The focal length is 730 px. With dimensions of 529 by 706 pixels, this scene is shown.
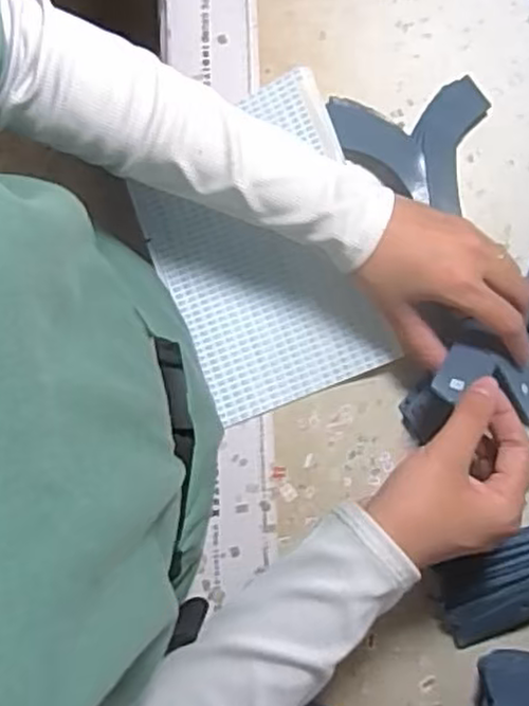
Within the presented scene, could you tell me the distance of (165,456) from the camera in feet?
1.112

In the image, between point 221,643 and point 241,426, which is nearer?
point 221,643

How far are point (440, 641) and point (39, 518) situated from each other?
1.065 feet

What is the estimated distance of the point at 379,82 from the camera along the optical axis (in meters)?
0.490

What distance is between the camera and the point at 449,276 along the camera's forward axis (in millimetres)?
393

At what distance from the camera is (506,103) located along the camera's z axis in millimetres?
487

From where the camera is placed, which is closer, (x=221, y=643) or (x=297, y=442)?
(x=221, y=643)

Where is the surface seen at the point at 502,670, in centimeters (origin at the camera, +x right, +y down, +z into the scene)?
(13.5, 17.6, 43.2)

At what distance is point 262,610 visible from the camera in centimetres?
37.3

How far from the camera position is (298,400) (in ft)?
1.557

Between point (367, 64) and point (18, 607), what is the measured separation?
419 millimetres

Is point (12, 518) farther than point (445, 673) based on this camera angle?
No

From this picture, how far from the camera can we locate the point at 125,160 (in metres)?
0.395

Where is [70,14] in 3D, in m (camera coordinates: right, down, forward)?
(-0.104, -0.182, 0.375)

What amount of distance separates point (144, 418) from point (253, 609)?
0.118 m

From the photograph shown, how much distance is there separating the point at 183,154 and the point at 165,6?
0.635ft

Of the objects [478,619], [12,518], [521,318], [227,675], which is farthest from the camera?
[478,619]

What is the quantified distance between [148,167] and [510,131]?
10.18 inches

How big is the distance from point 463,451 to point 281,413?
0.133 metres

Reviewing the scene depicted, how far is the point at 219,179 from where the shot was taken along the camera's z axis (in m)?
0.393

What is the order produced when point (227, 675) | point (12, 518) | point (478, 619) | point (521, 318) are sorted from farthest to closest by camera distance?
1. point (478, 619)
2. point (521, 318)
3. point (227, 675)
4. point (12, 518)

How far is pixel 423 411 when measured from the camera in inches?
18.26

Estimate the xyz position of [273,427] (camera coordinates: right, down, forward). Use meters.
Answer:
(0.007, 0.045, 0.473)
